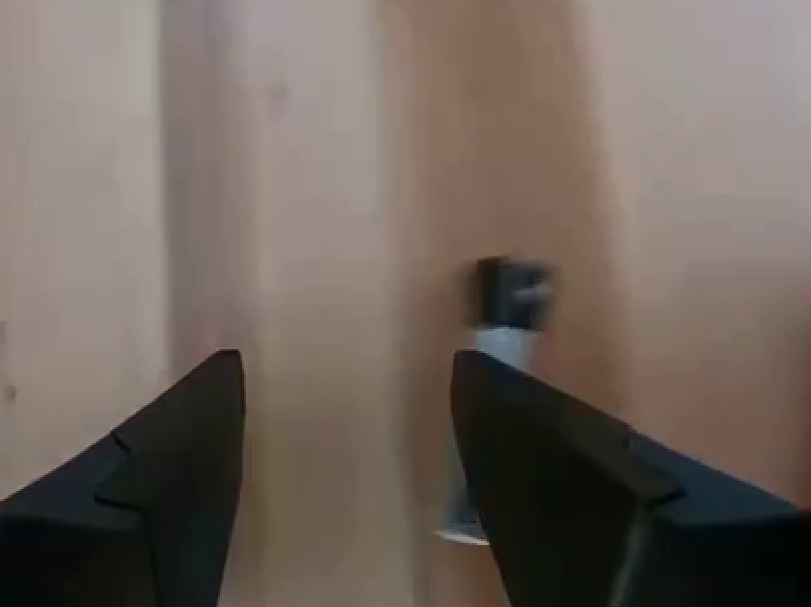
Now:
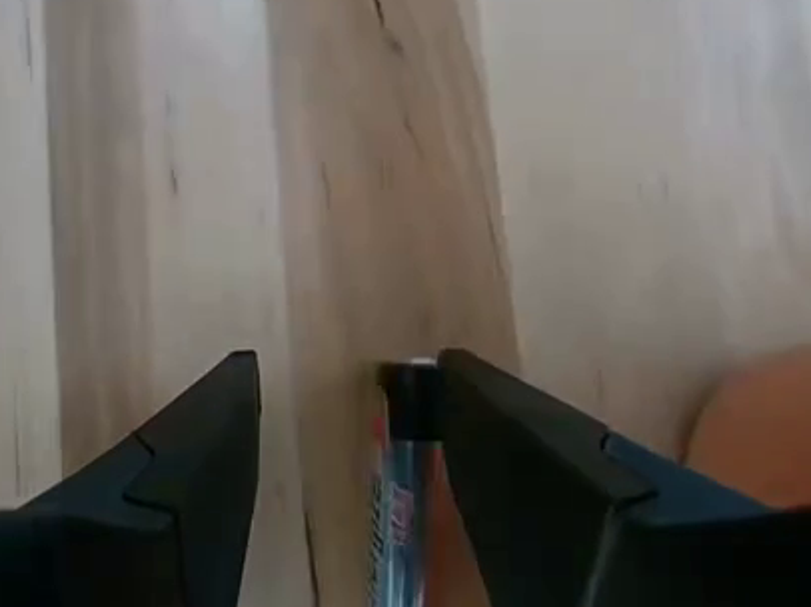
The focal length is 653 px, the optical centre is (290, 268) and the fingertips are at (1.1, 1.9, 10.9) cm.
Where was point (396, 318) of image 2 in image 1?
[496, 221]
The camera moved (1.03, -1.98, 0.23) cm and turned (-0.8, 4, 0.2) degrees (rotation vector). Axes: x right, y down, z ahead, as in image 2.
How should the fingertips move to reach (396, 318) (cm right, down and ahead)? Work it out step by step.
In image 1: (496, 221)
Lens distortion: small
With the camera's turn undone = (496, 221) rotated by (0.8, -4, -0.2) degrees = (447, 212)
Parallax in y = 212 - 318 = -106 px
Pixels from centre = 212 - 268 = -56 px
Depth = (focal length * move down - pixels from centre * move ahead) / parallax = (653 * (-1.98) - (-56) * 0.23) / (-106) = (-1292.94 - (-12.88)) / (-106) = -1280.06 / (-106) = 12.1 cm
Right of the camera = (x - centre x) * depth / focal length = (396 - 290) * 12.1 / 653 = 2.0 cm
Down from the camera = (y - centre y) * depth / focal length = (318 - 268) * 12.1 / 653 = 0.9 cm
Offset = (right, down, depth) - fingertips = (2.0, 0.9, 12.1) - (1.1, 1.9, 10.9) = (0.9, -1.0, 1.2) cm
Would closing now pinch that exact spot? maybe
